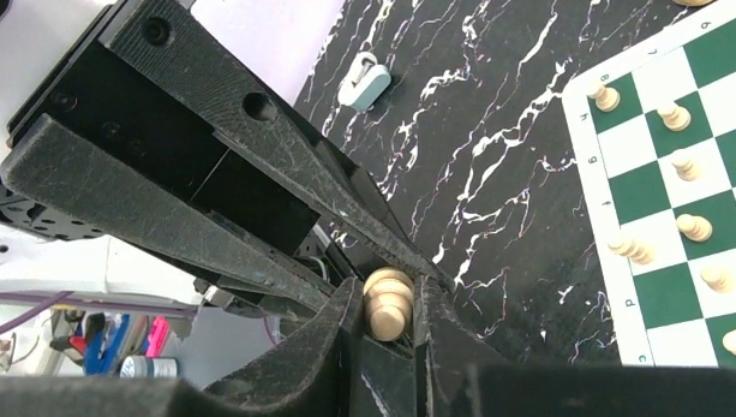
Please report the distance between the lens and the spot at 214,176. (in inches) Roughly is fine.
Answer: 7 inches
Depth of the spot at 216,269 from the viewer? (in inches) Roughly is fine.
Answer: 6 inches
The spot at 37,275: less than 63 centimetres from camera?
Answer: yes
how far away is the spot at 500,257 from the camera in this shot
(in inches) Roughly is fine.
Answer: 17 inches
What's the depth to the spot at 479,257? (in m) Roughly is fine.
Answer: 0.44 metres
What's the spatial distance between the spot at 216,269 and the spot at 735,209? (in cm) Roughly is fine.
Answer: 30 centimetres
